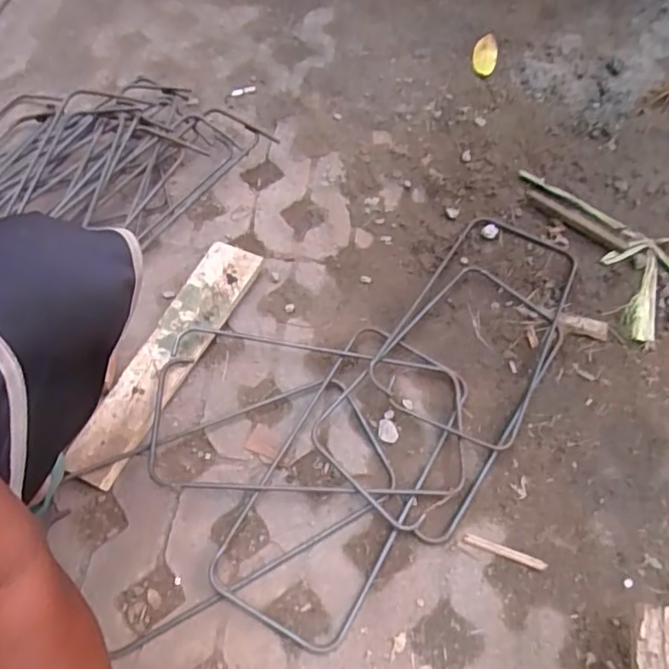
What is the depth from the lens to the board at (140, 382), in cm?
73.0
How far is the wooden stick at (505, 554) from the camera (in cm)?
63.2
